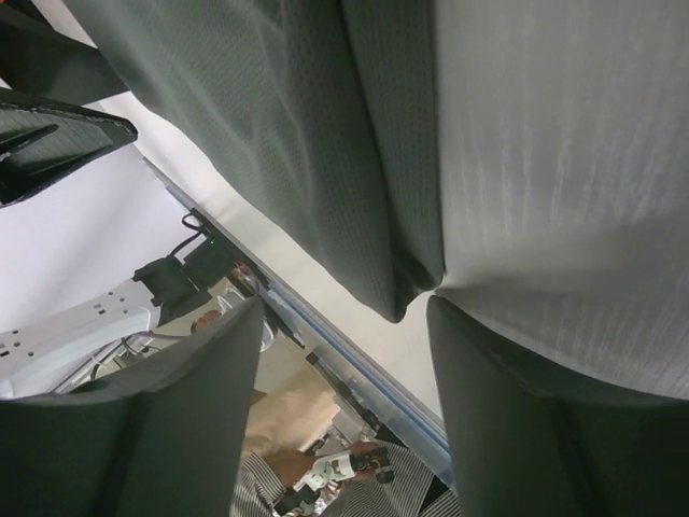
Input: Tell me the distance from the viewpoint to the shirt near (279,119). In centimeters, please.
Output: 11.2 centimeters
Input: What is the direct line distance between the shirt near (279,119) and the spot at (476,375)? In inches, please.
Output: 3.2 inches
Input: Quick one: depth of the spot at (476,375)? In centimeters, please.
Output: 9.7 centimeters
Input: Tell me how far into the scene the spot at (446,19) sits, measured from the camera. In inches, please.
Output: 2.7 inches
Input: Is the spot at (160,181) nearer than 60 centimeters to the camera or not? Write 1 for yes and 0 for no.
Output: 0
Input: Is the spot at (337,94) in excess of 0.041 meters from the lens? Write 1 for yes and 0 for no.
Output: 1
